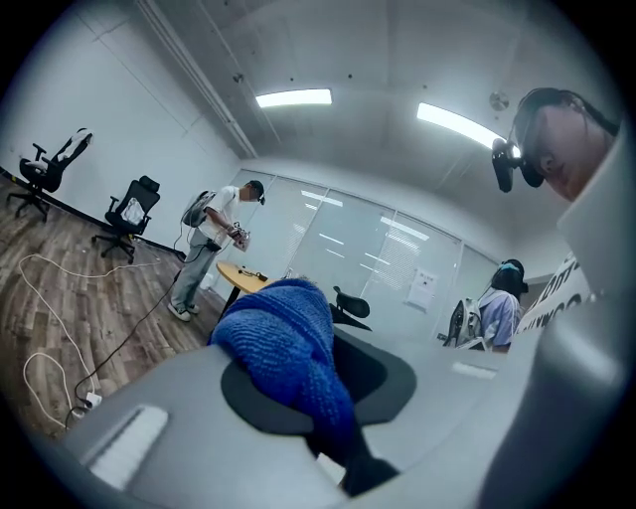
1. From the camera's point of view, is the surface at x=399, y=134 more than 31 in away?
yes
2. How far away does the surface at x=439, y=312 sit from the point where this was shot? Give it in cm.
153.2 cm
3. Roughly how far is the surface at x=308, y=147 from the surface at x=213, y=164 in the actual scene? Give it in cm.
201.3 cm
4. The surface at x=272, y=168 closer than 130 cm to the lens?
no
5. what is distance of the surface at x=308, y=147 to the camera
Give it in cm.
268.4 cm
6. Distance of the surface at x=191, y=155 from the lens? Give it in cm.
204.7 cm
